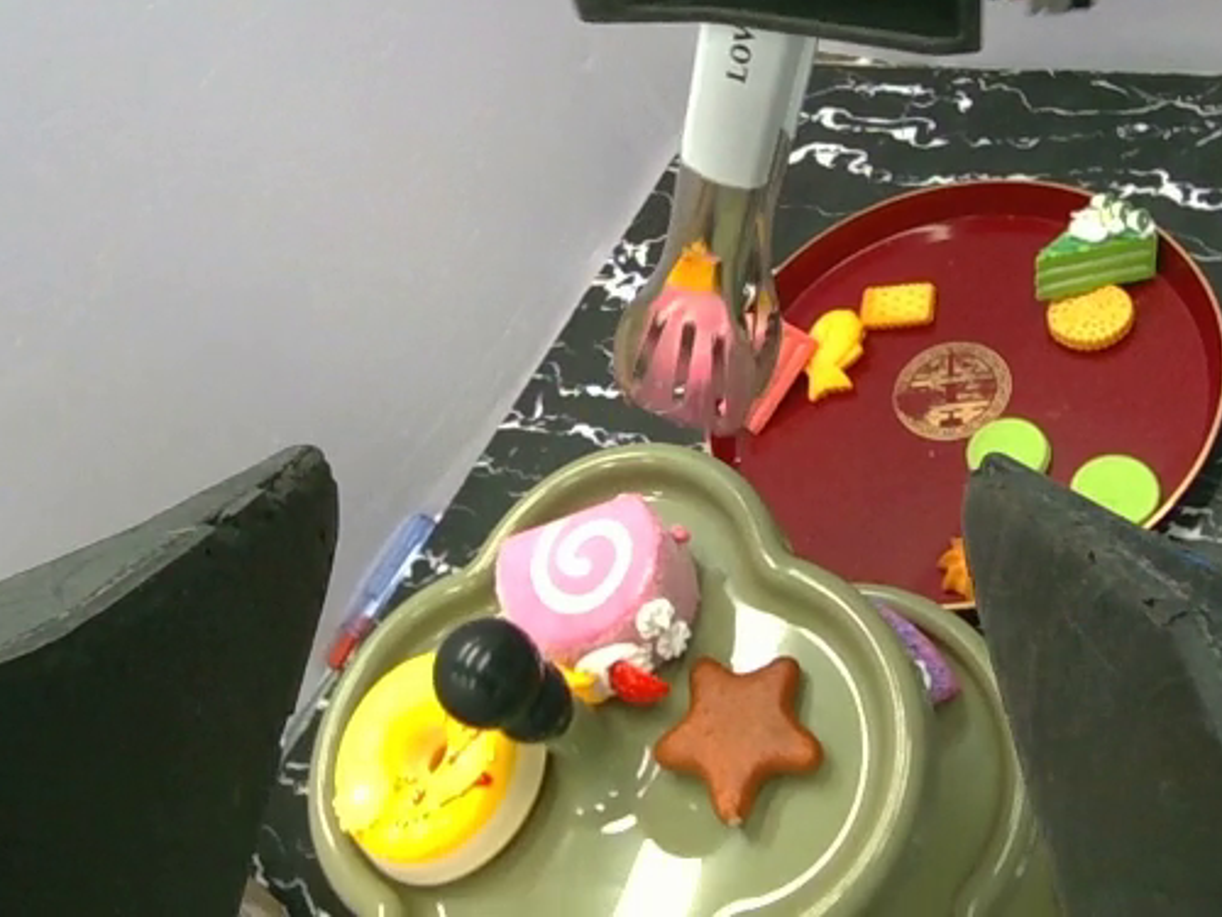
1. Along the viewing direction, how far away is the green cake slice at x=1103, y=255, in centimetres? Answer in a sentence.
The green cake slice at x=1103, y=255 is at a depth of 60.7 centimetres.
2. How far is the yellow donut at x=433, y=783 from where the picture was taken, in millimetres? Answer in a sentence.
The camera sees the yellow donut at x=433, y=783 at a depth of 312 millimetres.
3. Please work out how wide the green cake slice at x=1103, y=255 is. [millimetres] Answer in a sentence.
The breadth of the green cake slice at x=1103, y=255 is about 46 millimetres.
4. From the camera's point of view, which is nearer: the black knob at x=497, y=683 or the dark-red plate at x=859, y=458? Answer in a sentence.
Looking at the black knob at x=497, y=683 and the dark-red plate at x=859, y=458, what sits nearer the lens is the black knob.
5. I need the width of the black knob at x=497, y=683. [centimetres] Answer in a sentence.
To grasp the black knob at x=497, y=683, the gripper must open about 2.6 centimetres.
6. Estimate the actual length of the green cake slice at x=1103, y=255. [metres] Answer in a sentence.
Measured end to end, the green cake slice at x=1103, y=255 is approximately 0.066 metres.
